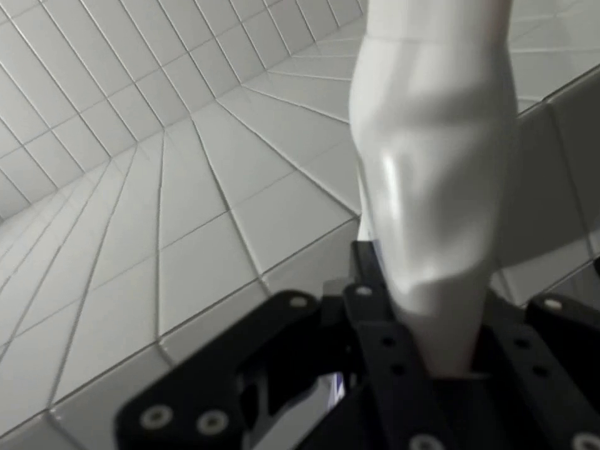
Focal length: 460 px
Prompt: dist the surface at (400,129) to the white bottle seen at (435,162)?
Response: about 1.3 cm

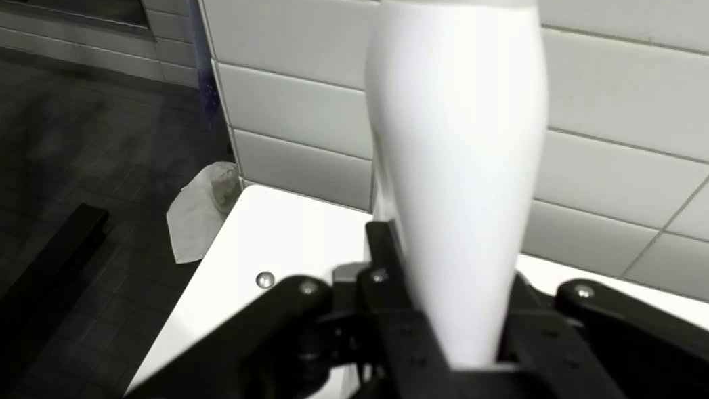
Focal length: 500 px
Prompt: dist the dark floor seen at (127,286) to the white bottle seen at (460,129)?
Response: about 96.2 cm

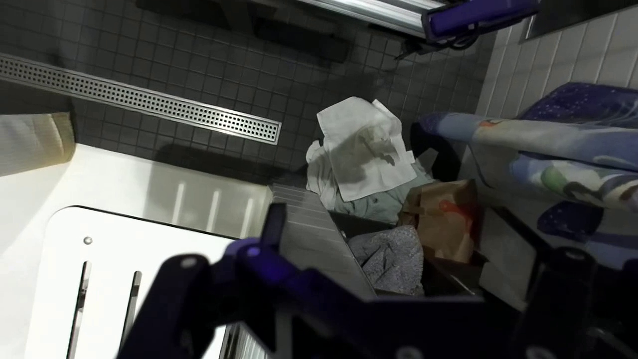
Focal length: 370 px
Prompt: dist the white bench seen at (115,244) to the metal drain strip seen at (149,99)?
Response: about 55.2 cm

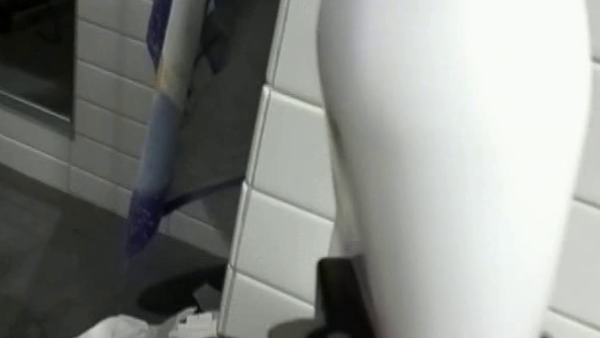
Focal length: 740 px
Prompt: dist the white bottle seen at (458,122) to the surface at (241,326)?
Response: about 47.4 cm

